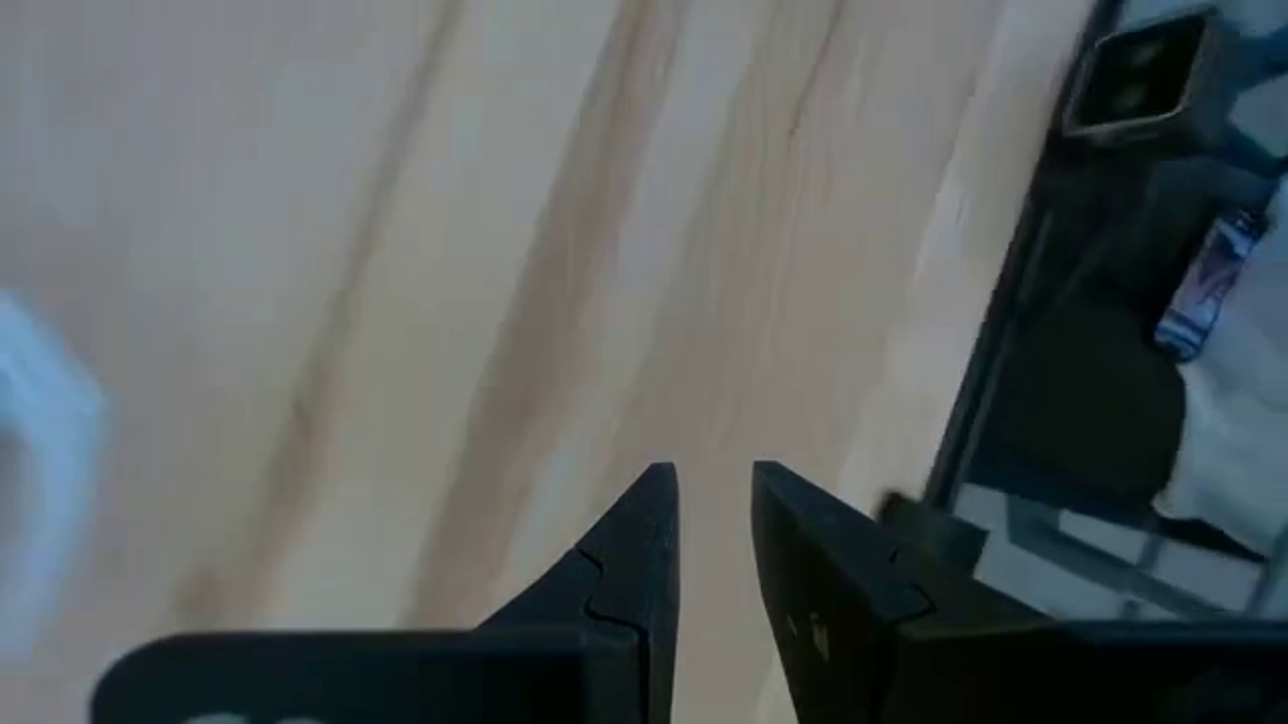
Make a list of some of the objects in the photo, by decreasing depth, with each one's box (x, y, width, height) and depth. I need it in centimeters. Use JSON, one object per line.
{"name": "small printed can", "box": [1153, 209, 111, 153], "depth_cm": 59.1}
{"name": "white plastic object", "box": [0, 294, 105, 364], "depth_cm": 15.8}

